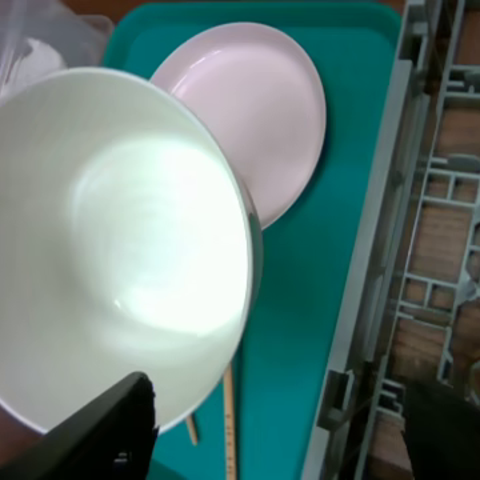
- Which side should I shove the teal tray at column 346, row 32 from, right or left, so it slides out of the frame across the more distant side edge?
= right
- To centre the bowl at column 98, row 287 by trimming the frame, which side should I trim, left or right?
= right
